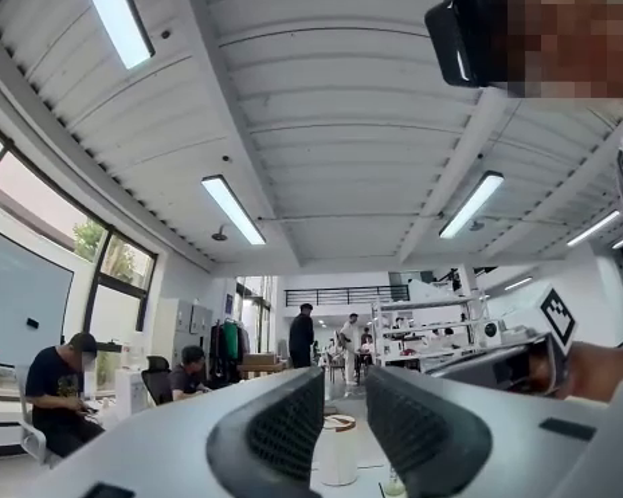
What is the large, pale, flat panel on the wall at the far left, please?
It looks like a whiteboard or a large screen.
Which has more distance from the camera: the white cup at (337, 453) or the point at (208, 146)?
the point at (208, 146)
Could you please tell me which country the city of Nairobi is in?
Nairobi is in Kenya.
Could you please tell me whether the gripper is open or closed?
Partly open
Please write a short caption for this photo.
Gripper's view of a busy, bright workshop
